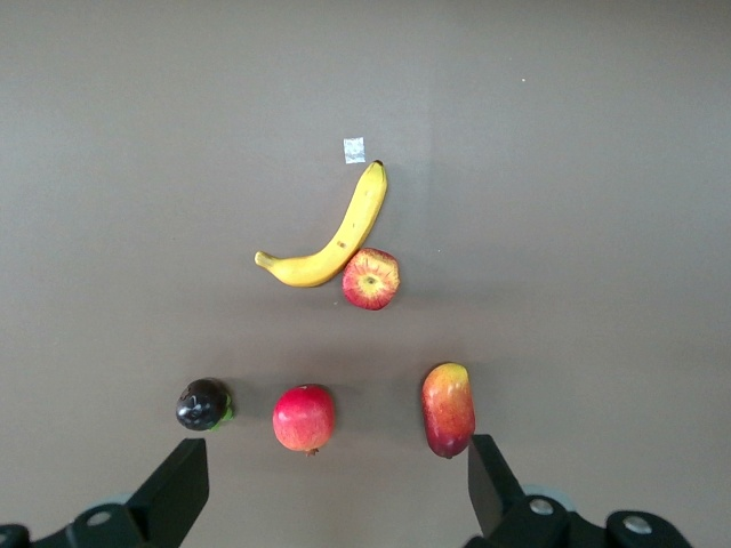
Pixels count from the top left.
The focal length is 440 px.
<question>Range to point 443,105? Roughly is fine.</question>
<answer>52 centimetres</answer>
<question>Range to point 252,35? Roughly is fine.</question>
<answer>51 centimetres</answer>
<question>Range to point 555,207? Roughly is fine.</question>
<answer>54 centimetres</answer>
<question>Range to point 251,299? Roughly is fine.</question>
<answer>57 centimetres</answer>
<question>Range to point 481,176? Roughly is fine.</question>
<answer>54 centimetres</answer>
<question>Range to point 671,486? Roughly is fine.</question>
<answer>60 centimetres</answer>
